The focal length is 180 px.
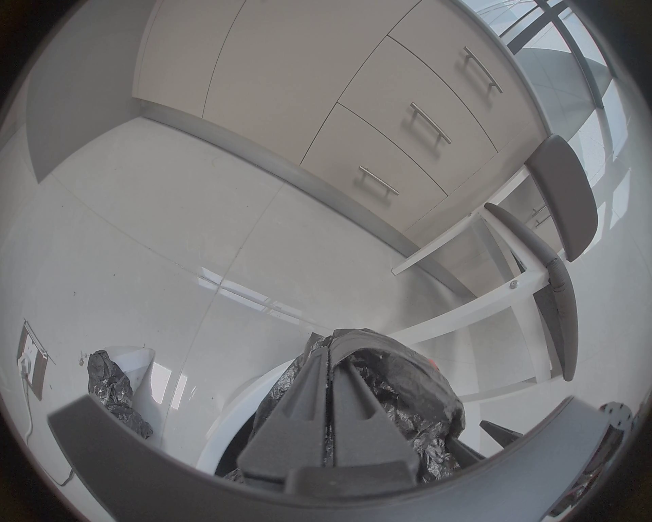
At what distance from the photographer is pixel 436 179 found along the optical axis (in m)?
0.464

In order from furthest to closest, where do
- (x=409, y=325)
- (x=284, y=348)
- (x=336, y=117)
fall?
(x=409, y=325)
(x=336, y=117)
(x=284, y=348)

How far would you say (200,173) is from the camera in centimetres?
42.8

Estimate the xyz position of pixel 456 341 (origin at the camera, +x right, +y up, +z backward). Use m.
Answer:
(0.666, -0.405, -0.717)

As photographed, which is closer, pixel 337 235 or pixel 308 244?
pixel 308 244

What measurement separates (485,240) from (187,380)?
817 millimetres

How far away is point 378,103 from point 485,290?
3.696 feet

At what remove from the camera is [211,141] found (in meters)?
0.504

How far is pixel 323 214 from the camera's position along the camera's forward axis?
632mm

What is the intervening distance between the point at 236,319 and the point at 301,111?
1.753 feet

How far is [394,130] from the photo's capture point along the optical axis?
0.387 m

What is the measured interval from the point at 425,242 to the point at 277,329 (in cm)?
64.5

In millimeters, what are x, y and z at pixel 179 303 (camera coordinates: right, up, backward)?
(-273, -78, -264)

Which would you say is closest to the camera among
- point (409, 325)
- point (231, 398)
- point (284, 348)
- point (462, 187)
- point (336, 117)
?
point (231, 398)

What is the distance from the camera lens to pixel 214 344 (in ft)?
0.873

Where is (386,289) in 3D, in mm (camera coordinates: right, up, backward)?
(221, -101, -609)

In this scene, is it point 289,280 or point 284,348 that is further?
point 289,280

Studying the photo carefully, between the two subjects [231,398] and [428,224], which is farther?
[428,224]

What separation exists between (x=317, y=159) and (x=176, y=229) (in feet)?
1.407

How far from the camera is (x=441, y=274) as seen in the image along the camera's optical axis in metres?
0.846

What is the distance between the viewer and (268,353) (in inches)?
12.26

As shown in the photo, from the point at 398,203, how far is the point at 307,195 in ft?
1.094

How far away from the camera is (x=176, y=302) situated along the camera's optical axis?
10.31 inches
